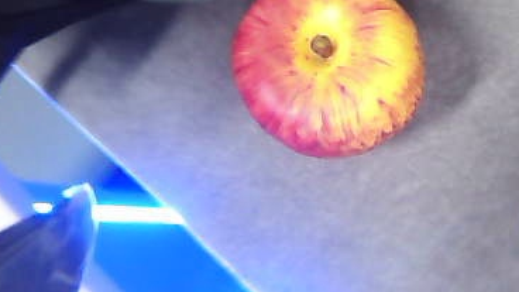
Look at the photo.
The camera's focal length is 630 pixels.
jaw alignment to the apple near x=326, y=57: Right by 0.4 centimetres; up by 0.1 centimetres.
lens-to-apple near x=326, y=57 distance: 22.5 centimetres.
